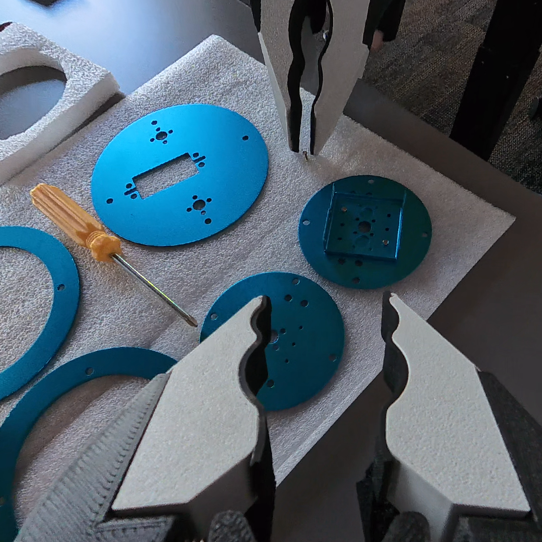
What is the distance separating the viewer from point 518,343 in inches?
6.60

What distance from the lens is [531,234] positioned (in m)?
0.197

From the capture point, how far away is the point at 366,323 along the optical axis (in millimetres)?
189

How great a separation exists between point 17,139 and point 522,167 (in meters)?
1.231

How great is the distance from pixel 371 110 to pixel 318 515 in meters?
0.263

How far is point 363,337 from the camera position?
0.185 meters

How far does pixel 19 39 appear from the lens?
1.162 ft

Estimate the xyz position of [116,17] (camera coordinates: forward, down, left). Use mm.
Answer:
(377, -212, 126)

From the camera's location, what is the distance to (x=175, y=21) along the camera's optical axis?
36.1cm

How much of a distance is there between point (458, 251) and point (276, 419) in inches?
5.57

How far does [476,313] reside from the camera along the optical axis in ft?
0.592

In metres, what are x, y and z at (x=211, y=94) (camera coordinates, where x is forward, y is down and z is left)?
(0.302, -0.126, 0.039)

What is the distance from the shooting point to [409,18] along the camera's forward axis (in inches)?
57.36

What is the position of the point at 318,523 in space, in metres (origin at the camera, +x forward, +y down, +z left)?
(0.147, 0.119, -0.022)

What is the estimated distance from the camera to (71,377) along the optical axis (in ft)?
0.673
